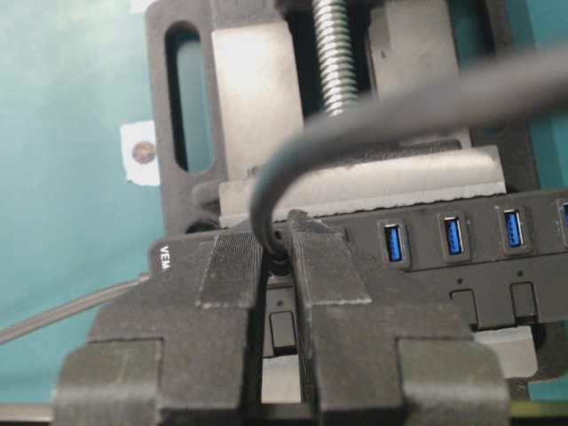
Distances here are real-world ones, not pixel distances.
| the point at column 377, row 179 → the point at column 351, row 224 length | 0.019 m. |
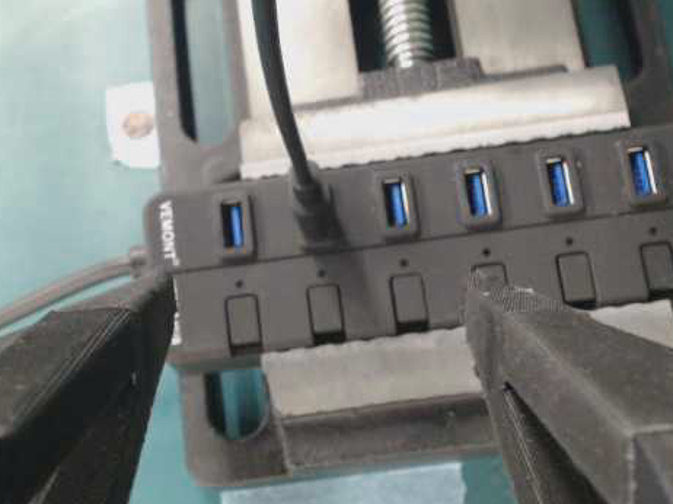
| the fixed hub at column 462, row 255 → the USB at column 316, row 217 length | 0.039 m. |
